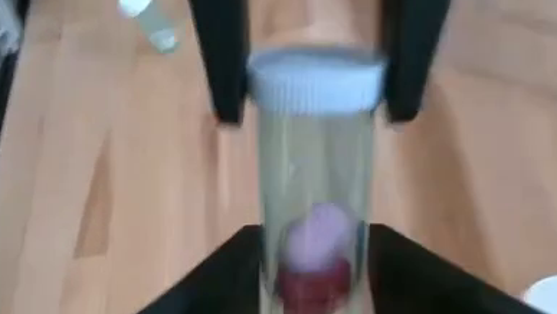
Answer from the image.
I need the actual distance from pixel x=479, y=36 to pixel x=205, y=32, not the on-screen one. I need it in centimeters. Looks like 31.0 centimeters.
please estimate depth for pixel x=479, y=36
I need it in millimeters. It's about 342 millimeters away.
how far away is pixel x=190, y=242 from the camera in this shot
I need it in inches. 13.4 inches, roughly.
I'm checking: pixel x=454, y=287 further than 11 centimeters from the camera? Nope.
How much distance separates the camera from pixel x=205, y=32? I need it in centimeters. Pixel x=205, y=32 sits about 8.6 centimeters away.
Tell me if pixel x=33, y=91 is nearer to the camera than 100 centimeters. Yep.
